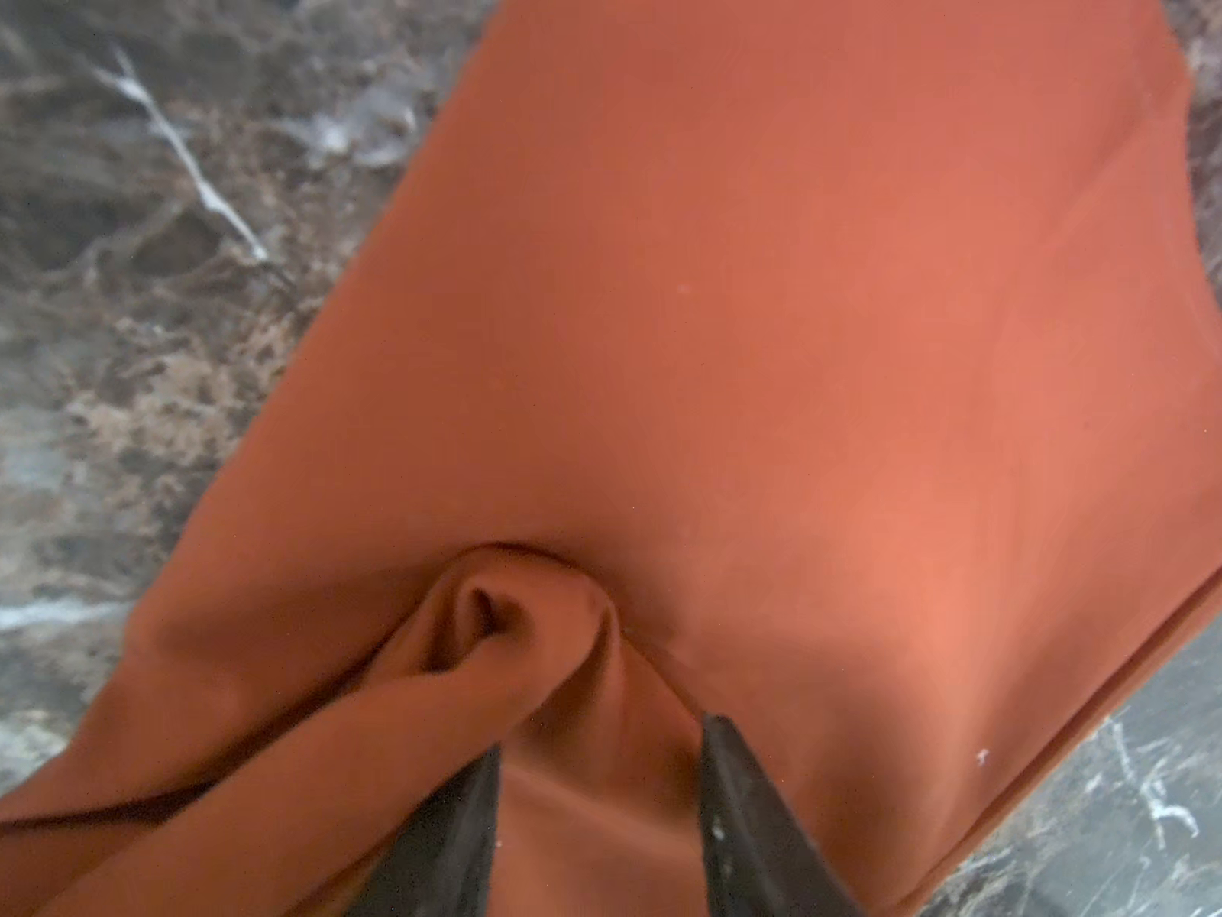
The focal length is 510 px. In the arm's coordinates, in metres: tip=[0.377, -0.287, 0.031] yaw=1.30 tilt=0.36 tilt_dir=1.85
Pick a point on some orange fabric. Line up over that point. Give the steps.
Orange fabric: at (768, 332)
Going straight down, the gripper lands at: (592, 735)
Gap right in the image ≈ 0.035 m
Gap up in the image ≈ 0.069 m
Image right, in the arm's axes = (cos(yaw), sin(yaw)) = (cos(1.30), sin(1.30)) = (0.267, 0.964)
Image up, in the arm's axes = (-sin(yaw), cos(yaw)) = (-0.964, 0.267)
Move = gap right · image right + gap up · image up = 0.035 · (0.267, 0.964) + 0.069 · (-0.964, 0.267) = (-0.057, 0.052) m
Goal = tip + move = (0.377, -0.287) + (-0.057, 0.052) = (0.320, -0.235) m
Length of the move = √((-0.057)² + 0.052²) = 0.077 m
Already lined up (within 0.02 m)? 0.077 ≥ 0.02, so no
